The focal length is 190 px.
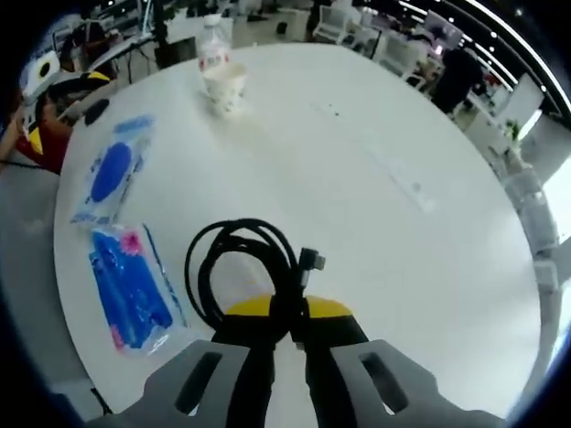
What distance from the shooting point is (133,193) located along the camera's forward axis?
0.206 metres

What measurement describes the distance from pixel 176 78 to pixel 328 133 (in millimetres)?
434

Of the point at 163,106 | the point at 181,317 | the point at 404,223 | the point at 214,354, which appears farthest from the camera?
the point at 163,106

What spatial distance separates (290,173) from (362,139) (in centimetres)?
16.0

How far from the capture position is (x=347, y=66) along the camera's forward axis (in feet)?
1.651

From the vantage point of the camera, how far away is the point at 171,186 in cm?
21.9

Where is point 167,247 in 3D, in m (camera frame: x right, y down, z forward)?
(-0.130, 0.037, 0.184)

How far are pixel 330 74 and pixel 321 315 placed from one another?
1.877 feet

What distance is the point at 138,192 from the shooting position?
20.8 centimetres

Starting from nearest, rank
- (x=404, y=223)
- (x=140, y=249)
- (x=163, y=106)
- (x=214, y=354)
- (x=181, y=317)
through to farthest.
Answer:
(x=214, y=354), (x=181, y=317), (x=140, y=249), (x=404, y=223), (x=163, y=106)

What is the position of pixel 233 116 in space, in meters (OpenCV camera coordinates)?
(-0.088, -0.164, 0.291)

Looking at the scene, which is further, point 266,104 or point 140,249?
point 266,104

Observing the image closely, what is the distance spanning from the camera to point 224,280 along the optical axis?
17.9 centimetres

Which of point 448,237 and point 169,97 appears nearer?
point 448,237

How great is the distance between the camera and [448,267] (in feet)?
0.695

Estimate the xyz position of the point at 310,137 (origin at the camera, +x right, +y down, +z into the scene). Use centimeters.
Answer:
(3.9, -11.9, 28.5)

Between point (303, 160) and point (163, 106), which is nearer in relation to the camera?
point (303, 160)

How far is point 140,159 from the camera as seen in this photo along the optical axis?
21.9cm

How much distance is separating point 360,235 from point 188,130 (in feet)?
0.979

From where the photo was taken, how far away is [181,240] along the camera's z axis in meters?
0.190

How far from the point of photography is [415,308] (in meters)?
0.182

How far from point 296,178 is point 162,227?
175 millimetres

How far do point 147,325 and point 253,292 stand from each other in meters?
0.117
